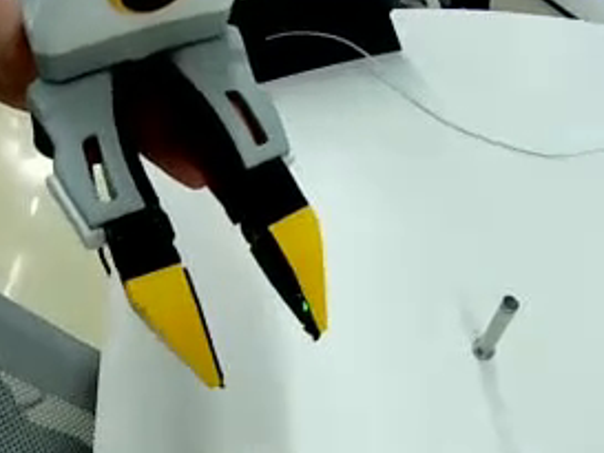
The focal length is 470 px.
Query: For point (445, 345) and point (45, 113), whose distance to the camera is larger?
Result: Point (445, 345)
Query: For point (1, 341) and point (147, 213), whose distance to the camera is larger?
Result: Point (1, 341)
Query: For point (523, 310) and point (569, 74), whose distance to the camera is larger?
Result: Point (569, 74)
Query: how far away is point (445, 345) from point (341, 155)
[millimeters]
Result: Approx. 210 millimetres
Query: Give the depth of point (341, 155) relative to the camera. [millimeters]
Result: Approx. 439 millimetres
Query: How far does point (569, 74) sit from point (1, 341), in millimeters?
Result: Approx. 718 millimetres
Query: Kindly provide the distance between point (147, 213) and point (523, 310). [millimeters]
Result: Approx. 280 millimetres
